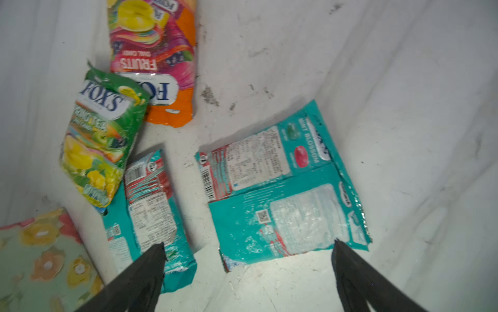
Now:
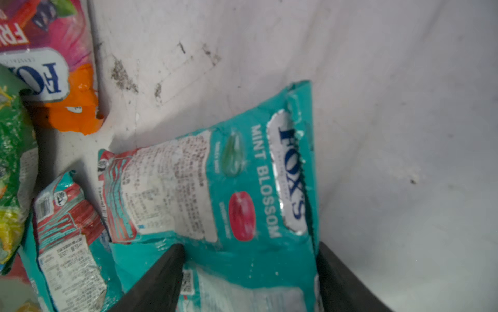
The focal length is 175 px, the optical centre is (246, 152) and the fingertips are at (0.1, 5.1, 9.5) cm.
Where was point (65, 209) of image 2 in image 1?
[154, 173]
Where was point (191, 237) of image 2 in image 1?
[271, 178]
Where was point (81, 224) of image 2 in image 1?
[163, 185]
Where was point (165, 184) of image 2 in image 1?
[255, 154]
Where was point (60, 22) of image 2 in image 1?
[183, 63]
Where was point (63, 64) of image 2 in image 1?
[175, 84]
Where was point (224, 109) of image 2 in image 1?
[272, 121]
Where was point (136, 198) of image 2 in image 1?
[236, 166]
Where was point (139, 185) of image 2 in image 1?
[240, 158]
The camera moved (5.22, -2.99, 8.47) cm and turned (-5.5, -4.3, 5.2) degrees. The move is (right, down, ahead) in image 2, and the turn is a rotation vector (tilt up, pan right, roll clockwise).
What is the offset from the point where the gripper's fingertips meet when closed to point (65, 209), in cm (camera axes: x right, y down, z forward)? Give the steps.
Same point in image 1: (154, 173)
Lens distortion: small
Corrected for the turn = (154, 173) rotated by (5.5, 4.3, -5.2) degrees = (172, 163)
Parallax in x = 172 - 65 = 107 px
Pixels from centre = 172 - 246 = -74 px
Depth = (focal length × move right - pixels from centre × move ahead) / parallax = (175 × 5.22 - (-74) × 8.47) / 107 = (913.5 - (-626.78)) / 107 = 1540.28 / 107 = 14.4 cm
Right of the camera ≈ -15.0 cm
Down from the camera ≈ 4.4 cm
Offset = (right, down, depth) - fingertips = (-15.0, 4.4, 14.4) - (0.1, 5.1, 9.5) = (-15.1, -0.7, 4.9) cm
Is that point where the fingertips would close? no
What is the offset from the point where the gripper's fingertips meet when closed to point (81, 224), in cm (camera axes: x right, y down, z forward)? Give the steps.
Same point in image 1: (163, 185)
Lens distortion: small
Corrected for the turn = (163, 185) rotated by (5.5, 4.3, -5.2) degrees = (182, 174)
Parallax in x = 182 - 81 = 101 px
Pixels from centre = 182 - 246 = -64 px
Depth = (focal length × move right - pixels from centre × move ahead) / parallax = (175 × 5.22 - (-64) × 8.47) / 101 = (913.5 - (-542.08)) / 101 = 1455.58 / 101 = 14.4 cm
Right of the camera ≈ -13.6 cm
Down from the camera ≈ 5.6 cm
Offset = (right, down, depth) - fingertips = (-13.6, 5.6, 14.4) - (0.1, 5.1, 9.5) = (-13.7, 0.5, 4.9) cm
Is that point where the fingertips would close? no
